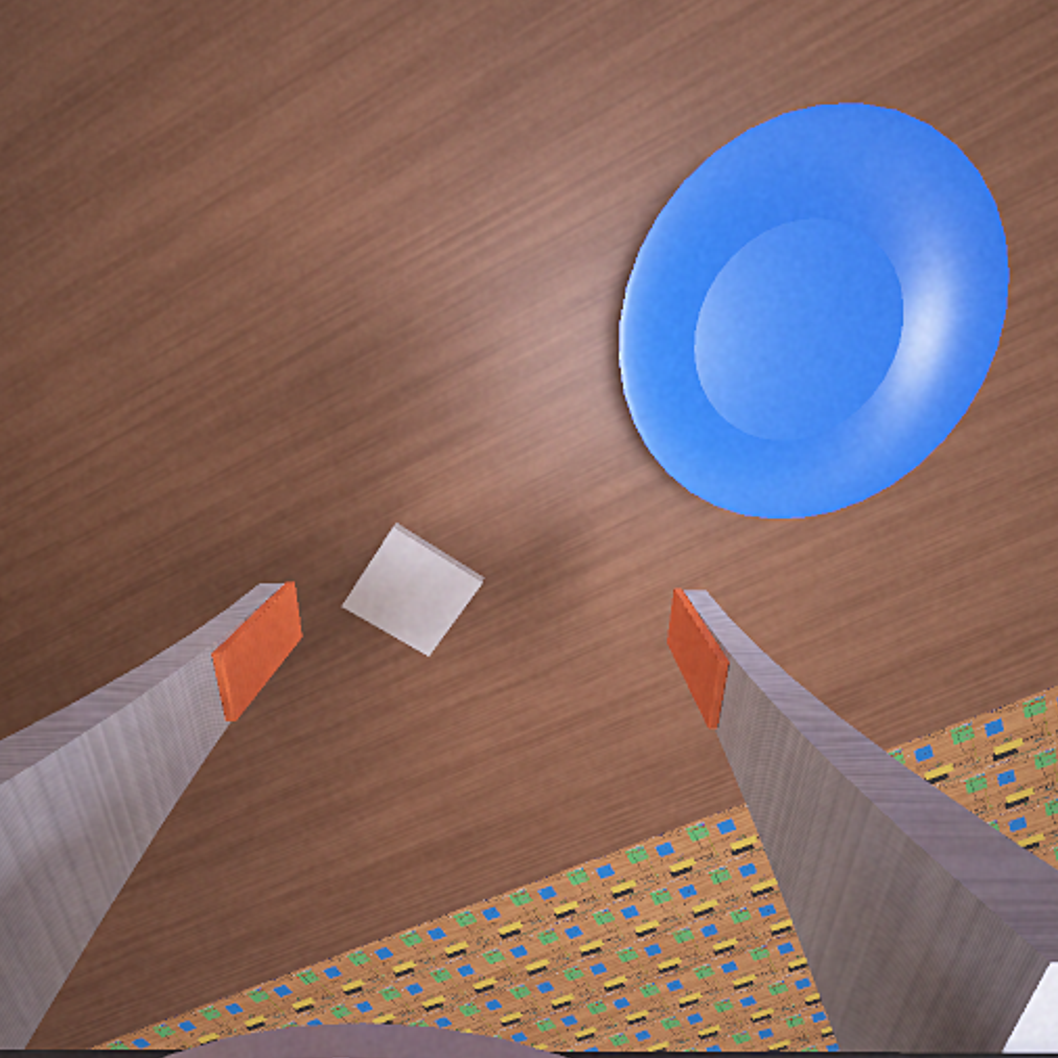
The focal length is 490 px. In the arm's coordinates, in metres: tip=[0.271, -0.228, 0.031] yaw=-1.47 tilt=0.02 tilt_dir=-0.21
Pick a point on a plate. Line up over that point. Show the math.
Plate: pixel (814, 310)
Where the gripper would land: (502, 498)
Error right in the image ~ 0.143 m
Error up in the image ~ 0.094 m
Image right, in the arm's axes = (cos(yaw), sin(yaw)) = (cos(-1.47), sin(-1.47)) = (0.101, -0.995)
Image up, in the arm's axes = (-sin(yaw), cos(yaw)) = (0.995, 0.101)
Move = error right * image right + error up * image up = 0.143 * (0.101, -0.995) + 0.094 * (0.995, 0.101) = (0.108, -0.133) m
Goal = tip + move = (0.271, -0.228) + (0.108, -0.133) = (0.379, -0.361) m
Length of the move = sqrt(0.108**2 + (-0.133)**2) = 0.171 m
Lined up to begin with (within 0.02 m)? 0.171 >= 0.02, so no
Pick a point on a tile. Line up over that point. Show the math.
Tile: pixel (412, 590)
Where the gripper would land: (502, 498)
Error right in the image ~ -0.046 m
Error up in the image ~ -0.051 m
Image right, in the arm's axes = (cos(yaw), sin(yaw)) = (cos(-1.47), sin(-1.47)) = (0.101, -0.995)
Image up, in the arm's axes = (-sin(yaw), cos(yaw)) = (0.995, 0.101)
Move = error right * image right + error up * image up = -0.046 * (0.101, -0.995) + (-0.051) * (0.995, 0.101) = (-0.055, 0.041) m
Goal = tip + move = (0.271, -0.228) + (-0.055, 0.041) = (0.216, -0.187) m
Length of the move = sqrt((-0.055)**2 + 0.041**2) = 0.069 m
Lined up to begin with (within 0.02 m)? 0.069 >= 0.02, so no
